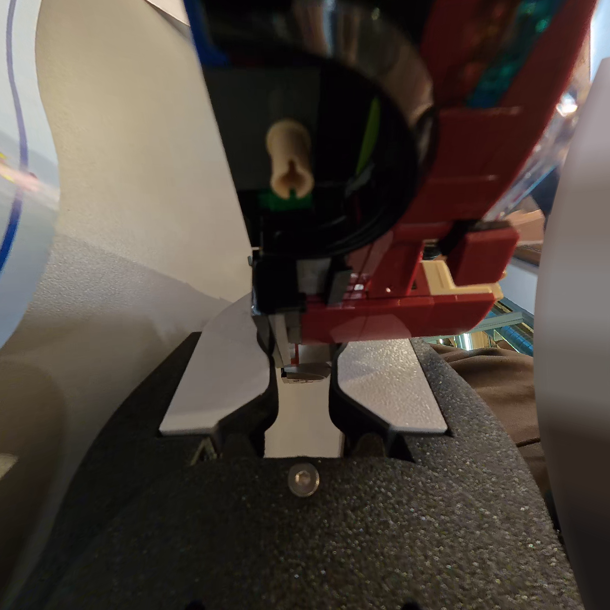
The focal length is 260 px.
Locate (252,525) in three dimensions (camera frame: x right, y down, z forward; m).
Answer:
(-0.009, 0.038, 0.044)

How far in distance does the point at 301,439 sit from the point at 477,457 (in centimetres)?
19.2

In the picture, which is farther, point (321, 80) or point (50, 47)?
point (50, 47)

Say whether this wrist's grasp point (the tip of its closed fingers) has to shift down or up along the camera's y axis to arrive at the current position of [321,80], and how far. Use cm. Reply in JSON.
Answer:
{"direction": "up", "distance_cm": 2.4}

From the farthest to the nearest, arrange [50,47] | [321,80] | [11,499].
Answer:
1. [50,47]
2. [11,499]
3. [321,80]

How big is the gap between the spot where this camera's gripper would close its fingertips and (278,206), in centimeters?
9.0

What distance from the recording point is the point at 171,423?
0.209 feet

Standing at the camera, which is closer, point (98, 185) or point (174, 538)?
point (174, 538)

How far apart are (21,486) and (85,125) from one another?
0.425ft

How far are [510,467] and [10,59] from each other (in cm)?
17.1

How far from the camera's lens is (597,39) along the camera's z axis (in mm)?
1443

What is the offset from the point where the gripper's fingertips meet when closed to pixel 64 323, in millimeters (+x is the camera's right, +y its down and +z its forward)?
(-76, 16, -62)

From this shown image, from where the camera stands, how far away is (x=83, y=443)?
0.078 m

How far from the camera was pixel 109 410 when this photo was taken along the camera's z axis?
8.8 centimetres

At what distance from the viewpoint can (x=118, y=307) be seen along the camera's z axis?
0.100 m

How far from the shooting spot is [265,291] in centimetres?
6.4

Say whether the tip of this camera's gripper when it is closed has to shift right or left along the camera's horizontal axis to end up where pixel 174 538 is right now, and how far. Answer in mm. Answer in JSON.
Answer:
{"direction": "left", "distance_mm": 21}

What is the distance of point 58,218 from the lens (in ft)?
0.290

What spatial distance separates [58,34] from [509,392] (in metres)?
0.466

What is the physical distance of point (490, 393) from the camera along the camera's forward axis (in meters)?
0.319

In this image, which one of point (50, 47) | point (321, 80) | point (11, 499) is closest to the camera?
point (321, 80)

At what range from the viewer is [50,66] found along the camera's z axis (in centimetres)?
9.9

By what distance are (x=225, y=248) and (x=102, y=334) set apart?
109 mm

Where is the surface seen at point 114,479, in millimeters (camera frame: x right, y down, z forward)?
(-40, 36, 53)

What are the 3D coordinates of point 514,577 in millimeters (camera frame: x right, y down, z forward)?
(32, 41, 39)

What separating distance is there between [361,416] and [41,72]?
0.165m

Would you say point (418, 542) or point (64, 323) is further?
point (64, 323)
